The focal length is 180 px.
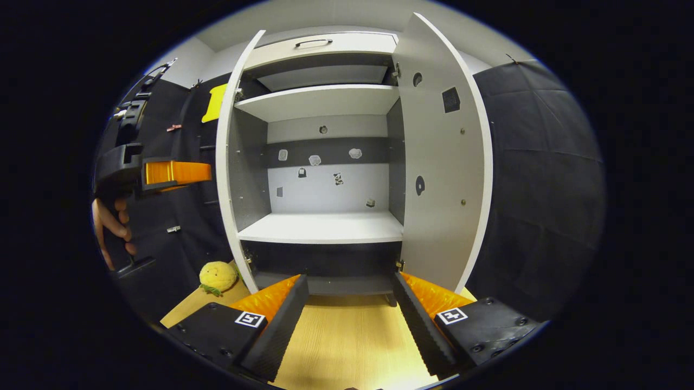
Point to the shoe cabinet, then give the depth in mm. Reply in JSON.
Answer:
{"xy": [325, 227], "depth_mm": 450}

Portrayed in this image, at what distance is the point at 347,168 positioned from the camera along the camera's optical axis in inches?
22.59

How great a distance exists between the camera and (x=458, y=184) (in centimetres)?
17.0

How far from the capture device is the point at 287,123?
1.782ft

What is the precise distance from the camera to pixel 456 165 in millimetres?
169

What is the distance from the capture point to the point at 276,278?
1.402 feet

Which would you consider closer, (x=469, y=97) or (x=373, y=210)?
(x=469, y=97)

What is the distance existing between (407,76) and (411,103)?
0.244 ft

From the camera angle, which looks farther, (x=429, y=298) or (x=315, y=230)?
(x=315, y=230)

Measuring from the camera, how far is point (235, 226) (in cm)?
36.9

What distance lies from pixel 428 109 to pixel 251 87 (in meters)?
0.538

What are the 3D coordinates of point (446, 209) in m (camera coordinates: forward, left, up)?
(0.198, -0.127, -0.016)

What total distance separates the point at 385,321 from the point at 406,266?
0.679ft

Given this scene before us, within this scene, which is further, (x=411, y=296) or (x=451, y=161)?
(x=451, y=161)

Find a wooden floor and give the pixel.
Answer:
(347, 340)

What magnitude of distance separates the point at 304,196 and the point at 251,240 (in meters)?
0.265

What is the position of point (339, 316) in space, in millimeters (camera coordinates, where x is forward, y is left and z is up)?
(375, 23, -367)

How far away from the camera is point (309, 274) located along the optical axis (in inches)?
18.52

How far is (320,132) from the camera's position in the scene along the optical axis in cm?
55.1
